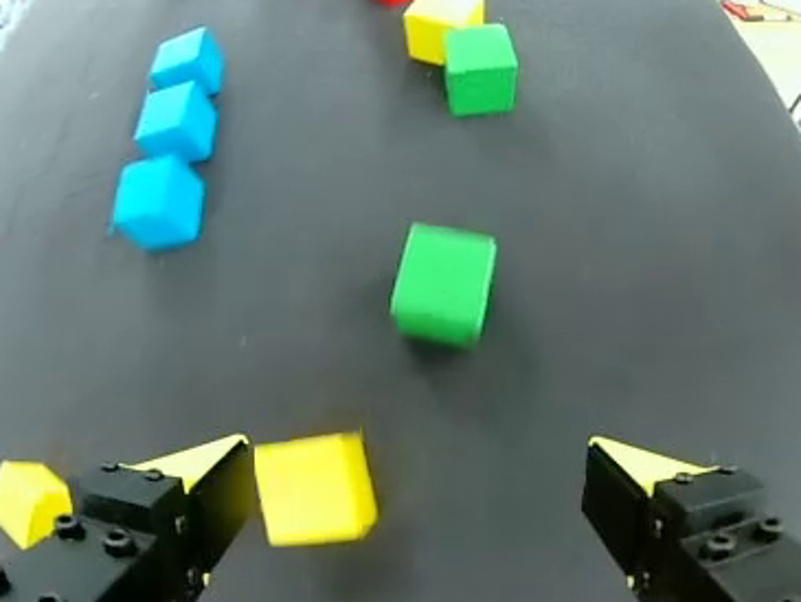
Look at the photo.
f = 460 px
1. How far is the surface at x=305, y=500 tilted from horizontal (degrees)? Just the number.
2
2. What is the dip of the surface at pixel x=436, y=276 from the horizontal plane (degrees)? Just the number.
0
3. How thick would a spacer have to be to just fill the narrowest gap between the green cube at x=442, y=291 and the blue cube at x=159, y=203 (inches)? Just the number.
4.0
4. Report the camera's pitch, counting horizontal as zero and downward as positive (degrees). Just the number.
71
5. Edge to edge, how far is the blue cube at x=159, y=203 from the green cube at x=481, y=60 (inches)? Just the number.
4.7
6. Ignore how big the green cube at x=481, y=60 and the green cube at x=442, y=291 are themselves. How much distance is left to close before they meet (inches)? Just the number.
2.8
